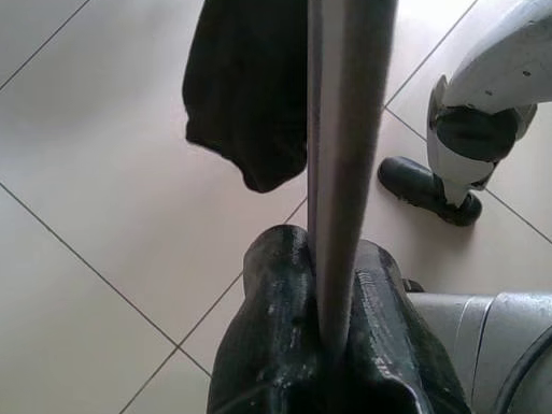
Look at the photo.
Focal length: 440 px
1. How far away from the viewer does pixel (423, 200) sit?
a. 76.9 cm
b. 115.1 cm
a
2. Which sits closer to the camera, pixel (500, 24) or pixel (442, 209), in this frame?
a. pixel (500, 24)
b. pixel (442, 209)
a
3. I want to know how far pixel (441, 53) is from the camera.
a. 84.2 cm
b. 43.7 cm
a
4. Which is the more distant of pixel (410, 131) and pixel (381, 88)?
a. pixel (381, 88)
b. pixel (410, 131)
b
